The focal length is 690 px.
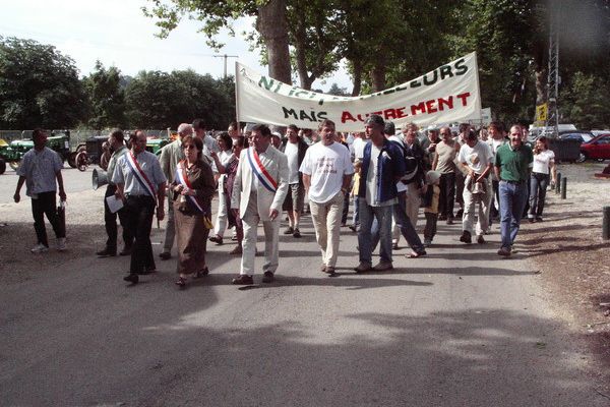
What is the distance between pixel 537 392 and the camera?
4.60 m

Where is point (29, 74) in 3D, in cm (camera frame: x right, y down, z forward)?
(-2215, -1036, 5528)

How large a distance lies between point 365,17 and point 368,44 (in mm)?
1870

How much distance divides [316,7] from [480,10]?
17409 mm

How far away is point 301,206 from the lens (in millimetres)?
11938

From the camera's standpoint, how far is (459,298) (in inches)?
285

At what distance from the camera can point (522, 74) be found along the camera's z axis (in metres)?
55.7

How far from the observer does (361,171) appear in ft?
28.8

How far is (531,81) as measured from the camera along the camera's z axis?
221 feet

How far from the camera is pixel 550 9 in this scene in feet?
122

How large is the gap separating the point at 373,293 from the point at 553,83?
97.3ft

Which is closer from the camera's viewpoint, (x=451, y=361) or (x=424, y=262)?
(x=451, y=361)

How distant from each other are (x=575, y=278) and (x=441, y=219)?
601 centimetres

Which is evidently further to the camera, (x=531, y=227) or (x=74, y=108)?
(x=74, y=108)

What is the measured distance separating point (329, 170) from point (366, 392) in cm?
437

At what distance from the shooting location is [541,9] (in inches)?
1526

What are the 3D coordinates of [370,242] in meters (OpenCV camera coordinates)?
(0.83, 0.50, 8.70)

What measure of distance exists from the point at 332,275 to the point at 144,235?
2.33 meters

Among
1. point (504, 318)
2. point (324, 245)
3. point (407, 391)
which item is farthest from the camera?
point (324, 245)

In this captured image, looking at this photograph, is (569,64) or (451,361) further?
(569,64)

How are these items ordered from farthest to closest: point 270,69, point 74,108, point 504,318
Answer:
point 74,108, point 270,69, point 504,318

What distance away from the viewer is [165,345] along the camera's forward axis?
18.4 feet

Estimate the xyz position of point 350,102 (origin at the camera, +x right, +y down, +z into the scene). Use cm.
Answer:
(66, -148, 1004)
